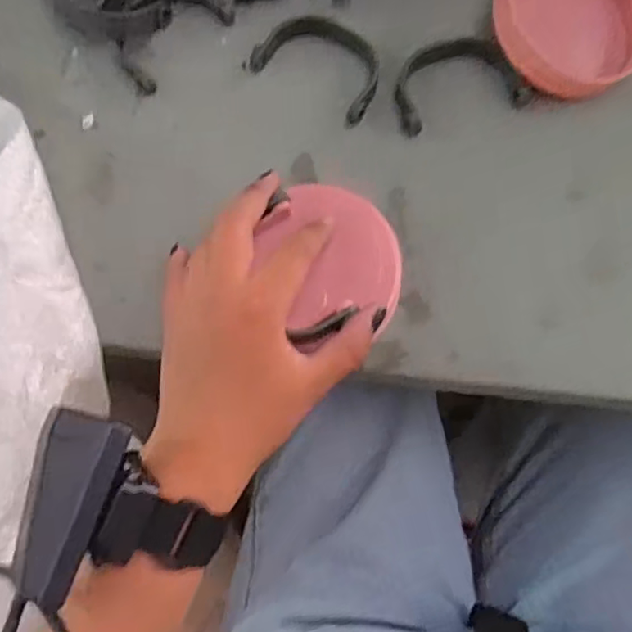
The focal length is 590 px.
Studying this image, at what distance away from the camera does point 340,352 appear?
0.937 ft

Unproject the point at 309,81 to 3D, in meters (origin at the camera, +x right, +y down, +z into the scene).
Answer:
(-0.004, -0.146, 0.369)

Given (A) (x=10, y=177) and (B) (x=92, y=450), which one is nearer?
(B) (x=92, y=450)

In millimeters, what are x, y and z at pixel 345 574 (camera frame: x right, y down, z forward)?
(18, 162, 373)

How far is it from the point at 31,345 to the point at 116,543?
0.406ft

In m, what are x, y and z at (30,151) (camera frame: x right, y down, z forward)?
(-0.152, -0.088, 0.316)

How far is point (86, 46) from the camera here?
1.249 feet

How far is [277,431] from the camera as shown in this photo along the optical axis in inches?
10.81

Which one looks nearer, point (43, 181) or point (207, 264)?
point (207, 264)

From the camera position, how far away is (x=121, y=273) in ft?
1.11

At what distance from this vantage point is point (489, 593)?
1.421 feet

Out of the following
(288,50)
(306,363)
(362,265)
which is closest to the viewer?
(306,363)

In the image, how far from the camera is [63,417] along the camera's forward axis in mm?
235

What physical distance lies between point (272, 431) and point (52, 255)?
5.97 inches

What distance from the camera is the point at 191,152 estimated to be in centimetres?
35.9

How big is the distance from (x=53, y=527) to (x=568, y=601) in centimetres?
33.1

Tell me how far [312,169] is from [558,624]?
334mm

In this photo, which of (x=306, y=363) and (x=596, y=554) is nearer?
(x=306, y=363)

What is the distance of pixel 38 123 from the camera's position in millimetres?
362

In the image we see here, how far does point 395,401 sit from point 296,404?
14.7cm

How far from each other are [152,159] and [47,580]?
238 millimetres

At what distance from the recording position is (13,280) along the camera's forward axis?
0.30m

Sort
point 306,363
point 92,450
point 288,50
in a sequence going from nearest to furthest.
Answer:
point 92,450 < point 306,363 < point 288,50
